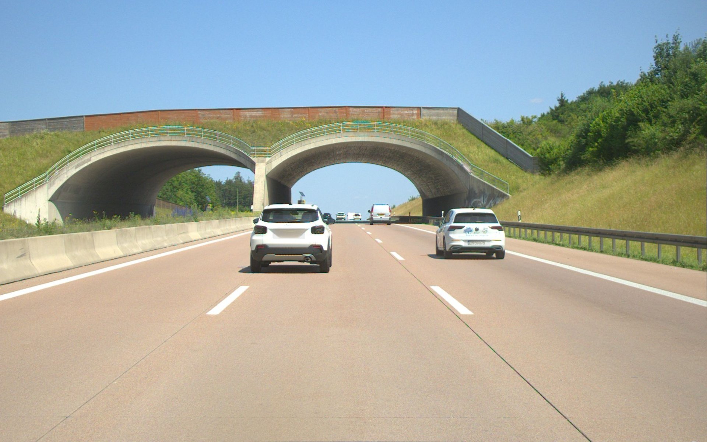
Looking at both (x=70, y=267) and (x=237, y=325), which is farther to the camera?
(x=70, y=267)

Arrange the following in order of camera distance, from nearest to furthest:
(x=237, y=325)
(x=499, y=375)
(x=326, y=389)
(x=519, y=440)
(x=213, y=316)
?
(x=519, y=440), (x=326, y=389), (x=499, y=375), (x=237, y=325), (x=213, y=316)

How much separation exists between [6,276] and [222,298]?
223 inches

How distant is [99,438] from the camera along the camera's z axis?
8076 millimetres

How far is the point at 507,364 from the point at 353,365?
146 centimetres

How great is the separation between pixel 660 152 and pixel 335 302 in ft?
201

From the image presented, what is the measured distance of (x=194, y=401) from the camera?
9.60 m

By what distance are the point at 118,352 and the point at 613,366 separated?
16.0 feet

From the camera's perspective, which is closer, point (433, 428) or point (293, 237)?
point (433, 428)

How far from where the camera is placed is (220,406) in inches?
374

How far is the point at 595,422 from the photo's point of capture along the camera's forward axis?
8781 mm

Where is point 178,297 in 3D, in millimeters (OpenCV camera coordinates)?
(-2712, 1268, 19794)

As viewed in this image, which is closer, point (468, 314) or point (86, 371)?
point (86, 371)

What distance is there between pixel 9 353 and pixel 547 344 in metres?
5.62

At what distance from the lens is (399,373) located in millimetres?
11072

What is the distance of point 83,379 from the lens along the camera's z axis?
423 inches

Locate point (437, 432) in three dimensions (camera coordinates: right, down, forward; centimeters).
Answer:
(57, 142, 839)

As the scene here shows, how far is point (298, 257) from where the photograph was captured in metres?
25.7

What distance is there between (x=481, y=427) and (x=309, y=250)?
17.3 metres

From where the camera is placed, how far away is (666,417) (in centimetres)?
896

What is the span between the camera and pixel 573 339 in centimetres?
1409

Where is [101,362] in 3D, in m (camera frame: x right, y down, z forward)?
(-2.36, 1.37, 11.93)

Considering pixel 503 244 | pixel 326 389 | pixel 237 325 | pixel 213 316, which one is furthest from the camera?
pixel 503 244
